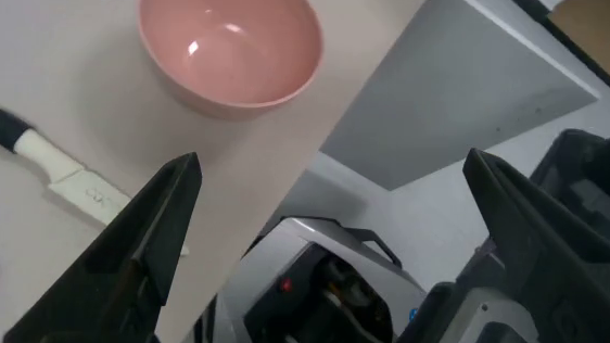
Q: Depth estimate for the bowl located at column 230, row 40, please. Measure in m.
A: Somewhere near 0.355 m.
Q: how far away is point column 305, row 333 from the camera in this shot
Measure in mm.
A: About 890 mm.
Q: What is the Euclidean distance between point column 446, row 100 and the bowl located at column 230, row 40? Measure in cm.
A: Just about 58.0 cm.
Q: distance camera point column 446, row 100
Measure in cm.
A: Close to 78.8 cm.
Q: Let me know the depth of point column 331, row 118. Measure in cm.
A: Roughly 39.0 cm from the viewpoint.
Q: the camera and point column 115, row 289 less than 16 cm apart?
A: yep
